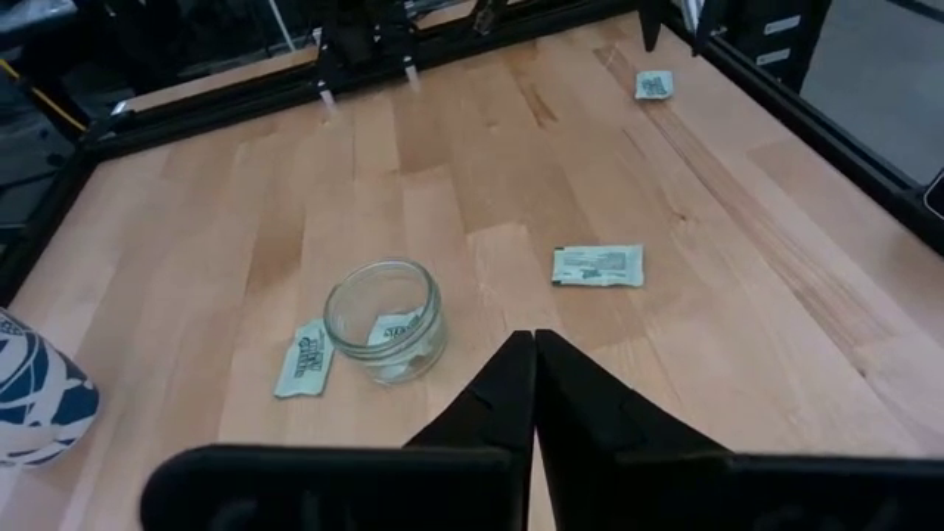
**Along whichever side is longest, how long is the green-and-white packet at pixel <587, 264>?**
about 2.4 inches

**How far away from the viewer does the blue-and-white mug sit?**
about 11.8 inches

